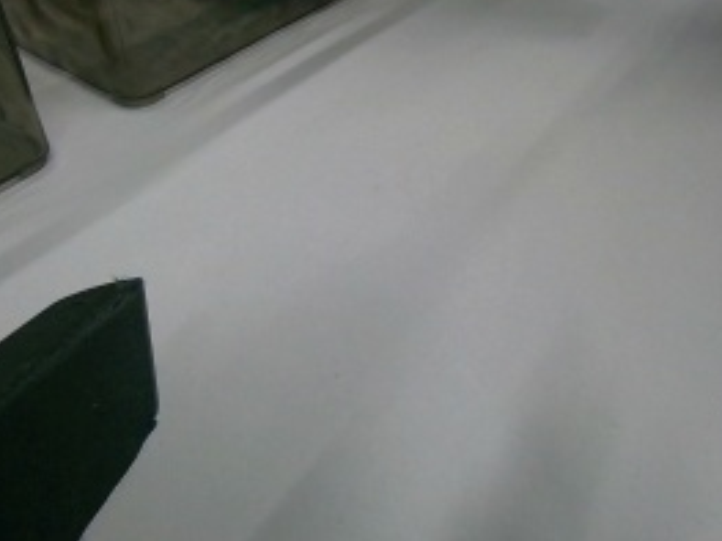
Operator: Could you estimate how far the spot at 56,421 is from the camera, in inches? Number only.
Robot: 2.8
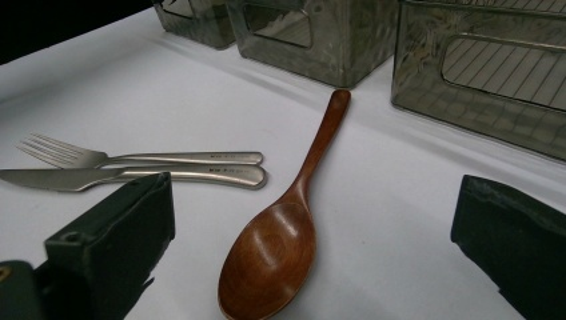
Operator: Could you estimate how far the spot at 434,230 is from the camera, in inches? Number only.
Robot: 5.7
